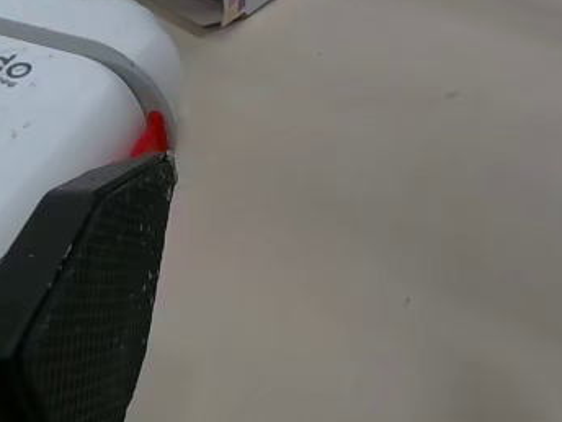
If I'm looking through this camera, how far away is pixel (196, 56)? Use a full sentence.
The depth at pixel (196, 56) is 22.7 centimetres.
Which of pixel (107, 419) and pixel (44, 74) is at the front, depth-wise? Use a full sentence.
Out of pixel (107, 419) and pixel (44, 74), closest to the camera is pixel (107, 419).
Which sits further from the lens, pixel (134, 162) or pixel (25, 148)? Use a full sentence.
Depth comparison of pixel (25, 148) and pixel (134, 162): the farther is pixel (25, 148).
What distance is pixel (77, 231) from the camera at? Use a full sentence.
Pixel (77, 231) lies at roughly 7.1 centimetres from the camera.
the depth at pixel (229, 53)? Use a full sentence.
Along the camera's viewing axis, pixel (229, 53) is 22.9 centimetres out.
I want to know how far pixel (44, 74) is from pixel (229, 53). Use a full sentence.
Going straight from pixel (44, 74) to pixel (229, 53) covers 8.7 centimetres.
